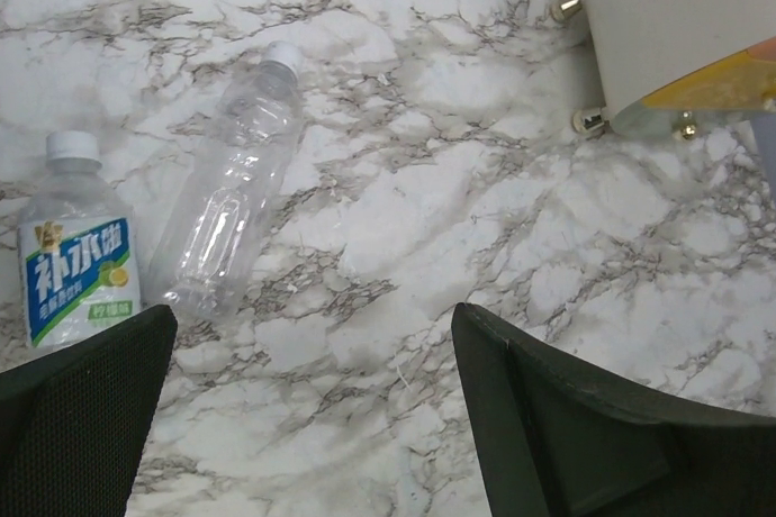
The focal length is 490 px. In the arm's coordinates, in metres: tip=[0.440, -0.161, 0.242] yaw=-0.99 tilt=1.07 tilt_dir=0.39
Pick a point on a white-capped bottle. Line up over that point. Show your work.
White-capped bottle: at (74, 235)
Going straight down, the gripper lands at: (220, 324)
Error right in the image ≈ -0.092 m
Error up in the image ≈ 0.049 m
Image right, in the arm's axes = (cos(yaw), sin(yaw)) = (cos(-0.99), sin(-0.99)) = (0.549, -0.836)
Image up, in the arm's axes = (-sin(yaw), cos(yaw)) = (0.836, 0.549)
Move = error right × image right + error up × image up = -0.092 × (0.549, -0.836) + 0.049 × (0.836, 0.549) = (-0.010, 0.104) m
Goal = tip + move = (0.440, -0.161) + (-0.010, 0.104) = (0.430, -0.057) m
Distance to move = √((-0.010)² + 0.104²) = 0.104 m
Lined up before moving (within 0.02 m)? 0.104 ≥ 0.02, so no
